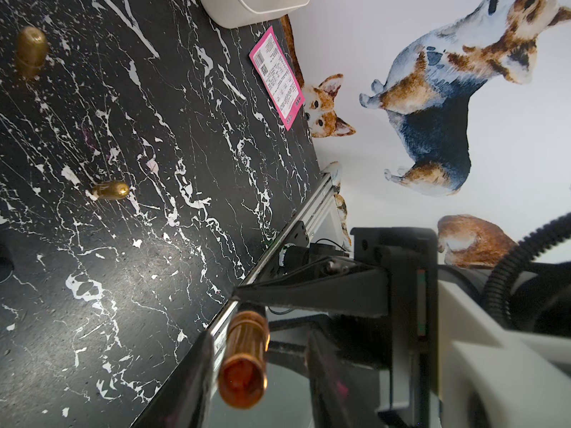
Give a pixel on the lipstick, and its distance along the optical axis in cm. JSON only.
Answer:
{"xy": [244, 355], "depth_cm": 9.3}

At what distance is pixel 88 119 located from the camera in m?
0.25

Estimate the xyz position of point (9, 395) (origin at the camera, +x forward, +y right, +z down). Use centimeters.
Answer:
(20.9, -26.5, 16.3)

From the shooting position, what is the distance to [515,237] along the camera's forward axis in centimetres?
58.7

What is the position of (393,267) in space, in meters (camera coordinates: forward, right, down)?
(0.122, 0.052, 0.024)

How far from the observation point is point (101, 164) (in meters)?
0.26

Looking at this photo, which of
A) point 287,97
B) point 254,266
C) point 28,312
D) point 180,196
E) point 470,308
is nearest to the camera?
point 470,308

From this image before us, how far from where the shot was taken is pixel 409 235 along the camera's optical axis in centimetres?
13.3

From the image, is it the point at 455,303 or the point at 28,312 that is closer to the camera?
the point at 455,303

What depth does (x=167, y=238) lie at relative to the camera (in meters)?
0.33

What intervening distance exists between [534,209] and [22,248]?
0.84 m

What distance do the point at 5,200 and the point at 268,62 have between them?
462mm

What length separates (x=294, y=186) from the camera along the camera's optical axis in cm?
58.8

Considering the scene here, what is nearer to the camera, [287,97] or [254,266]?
[254,266]

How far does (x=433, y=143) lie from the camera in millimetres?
564

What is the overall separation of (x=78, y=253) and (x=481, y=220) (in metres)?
0.77

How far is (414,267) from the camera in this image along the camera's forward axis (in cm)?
12.3

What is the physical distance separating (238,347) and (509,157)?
0.64m
